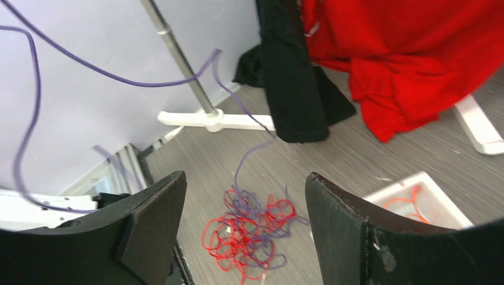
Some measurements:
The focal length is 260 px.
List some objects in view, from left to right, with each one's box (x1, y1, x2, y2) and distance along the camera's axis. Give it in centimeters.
1. purple string: [0, 0, 309, 270]; 50.9 cm
2. purple string: [93, 145, 143, 190]; 70.7 cm
3. red string: [201, 189, 296, 285]; 47.2 cm
4. black cloth: [234, 0, 356, 143]; 35.3 cm
5. red cloth: [301, 0, 504, 142]; 50.8 cm
6. white box: [363, 172, 474, 229]; 34.9 cm
7. orange string: [383, 185, 430, 224]; 36.7 cm

